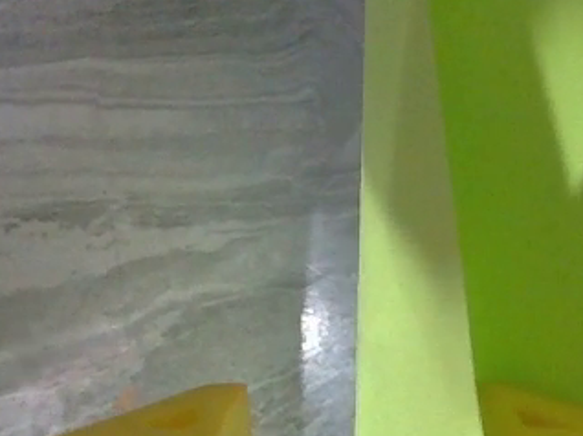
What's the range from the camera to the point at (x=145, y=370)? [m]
Roughly 0.119 m.
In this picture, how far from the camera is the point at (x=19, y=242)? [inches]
Somewhere near 4.1 in.
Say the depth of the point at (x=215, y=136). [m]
Depth: 0.116 m.
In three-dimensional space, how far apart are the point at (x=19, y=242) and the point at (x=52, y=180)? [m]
approx 0.010 m
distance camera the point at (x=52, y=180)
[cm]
It's roughly 10.4 cm from the lens.
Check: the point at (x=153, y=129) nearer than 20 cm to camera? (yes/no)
yes
